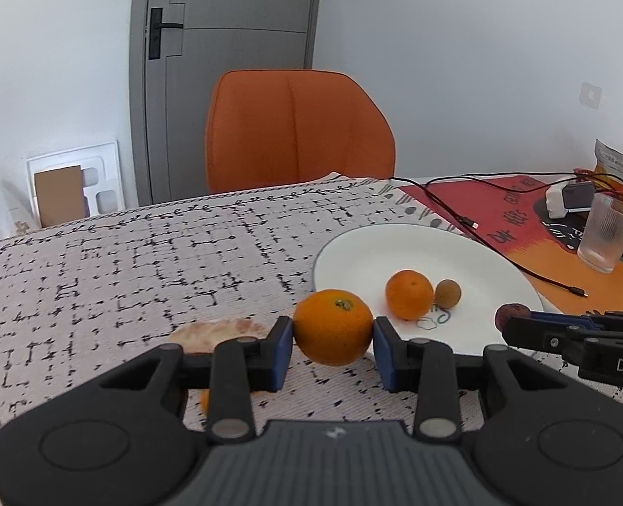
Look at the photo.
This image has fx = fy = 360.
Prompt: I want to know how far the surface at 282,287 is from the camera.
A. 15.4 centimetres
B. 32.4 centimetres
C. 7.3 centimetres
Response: B. 32.4 centimetres

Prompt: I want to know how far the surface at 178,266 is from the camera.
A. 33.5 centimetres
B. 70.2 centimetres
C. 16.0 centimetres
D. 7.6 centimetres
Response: A. 33.5 centimetres

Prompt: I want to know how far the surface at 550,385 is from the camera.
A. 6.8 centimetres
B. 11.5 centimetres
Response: A. 6.8 centimetres

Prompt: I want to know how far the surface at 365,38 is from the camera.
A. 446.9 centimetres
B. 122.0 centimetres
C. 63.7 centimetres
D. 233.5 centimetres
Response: B. 122.0 centimetres

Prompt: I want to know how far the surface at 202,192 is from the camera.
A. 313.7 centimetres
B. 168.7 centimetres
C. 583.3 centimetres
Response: B. 168.7 centimetres

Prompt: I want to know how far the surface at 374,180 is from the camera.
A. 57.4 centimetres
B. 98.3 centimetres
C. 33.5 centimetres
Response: A. 57.4 centimetres

